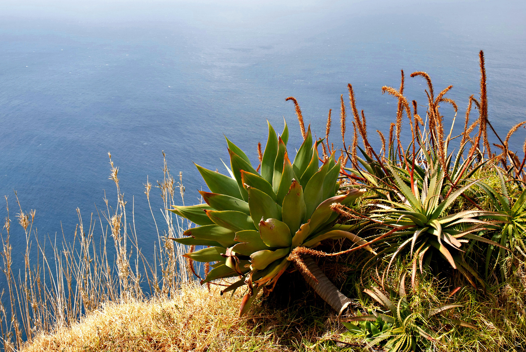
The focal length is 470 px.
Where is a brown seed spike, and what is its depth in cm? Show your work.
Pixel: (342, 118)
Edge pixels: (342, 94), (344, 144)
Apparent size = sqrt((344 - 342)**2 + (144 - 94)**2) = 50 px
Physical size ~ 30.8 cm
Depth = focal length * physical size / apparent size = 470 * 30.8 / 50 = 289.5 cm
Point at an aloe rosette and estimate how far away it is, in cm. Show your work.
Pixel: (266, 213)
Edge pixels: (196, 261), (338, 160)
Apparent size = sqrt((338 - 196)**2 + (261 - 160)**2) = 174 px
Physical size ~ 94.2 cm
Depth = focal length * physical size / apparent size = 470 * 94.2 / 174 = 254.4 cm
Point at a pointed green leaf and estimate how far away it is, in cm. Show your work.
Pixel: (315, 190)
Edge pixels: (305, 219), (326, 160)
Apparent size = sqrt((326 - 305)**2 + (219 - 160)**2) = 63 px
Physical size ~ 34.2 cm
Depth = focal length * physical size / apparent size = 470 * 34.2 / 63 = 255.1 cm
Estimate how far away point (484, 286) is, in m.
2.370
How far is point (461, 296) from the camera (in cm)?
243.7
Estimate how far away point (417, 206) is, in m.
2.579
